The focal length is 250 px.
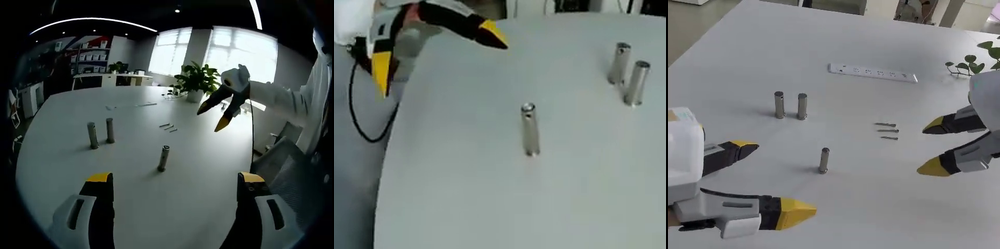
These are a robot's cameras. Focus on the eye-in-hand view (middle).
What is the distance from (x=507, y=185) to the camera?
0.796ft

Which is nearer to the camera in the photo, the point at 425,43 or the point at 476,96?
the point at 476,96

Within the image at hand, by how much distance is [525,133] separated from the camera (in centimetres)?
24.2

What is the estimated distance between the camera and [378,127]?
1.179 ft

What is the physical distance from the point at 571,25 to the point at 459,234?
482 millimetres

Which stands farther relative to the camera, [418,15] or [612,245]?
[418,15]

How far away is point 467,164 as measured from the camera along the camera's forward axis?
0.893ft

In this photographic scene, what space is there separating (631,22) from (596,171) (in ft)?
1.551

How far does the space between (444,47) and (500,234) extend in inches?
17.08

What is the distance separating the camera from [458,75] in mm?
417

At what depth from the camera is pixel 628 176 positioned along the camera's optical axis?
0.730 ft

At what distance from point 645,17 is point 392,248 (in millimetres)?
736

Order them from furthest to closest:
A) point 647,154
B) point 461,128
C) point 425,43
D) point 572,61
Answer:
1. point 425,43
2. point 572,61
3. point 461,128
4. point 647,154

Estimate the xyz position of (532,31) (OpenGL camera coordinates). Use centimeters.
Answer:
(5.6, 19.8, -50.5)

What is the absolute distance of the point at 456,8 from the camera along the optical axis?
0.986 feet

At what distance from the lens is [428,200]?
9.80 inches

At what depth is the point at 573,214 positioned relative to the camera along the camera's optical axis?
205 mm

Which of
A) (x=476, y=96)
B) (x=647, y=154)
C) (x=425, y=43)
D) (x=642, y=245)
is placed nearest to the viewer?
(x=642, y=245)

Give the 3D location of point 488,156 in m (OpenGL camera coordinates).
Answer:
(-0.013, -0.035, -0.275)

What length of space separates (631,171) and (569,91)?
150 millimetres

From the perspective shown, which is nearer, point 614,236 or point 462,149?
point 614,236

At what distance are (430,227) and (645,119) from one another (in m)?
0.282

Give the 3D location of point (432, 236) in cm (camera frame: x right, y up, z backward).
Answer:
(-7.2, -10.1, -21.8)
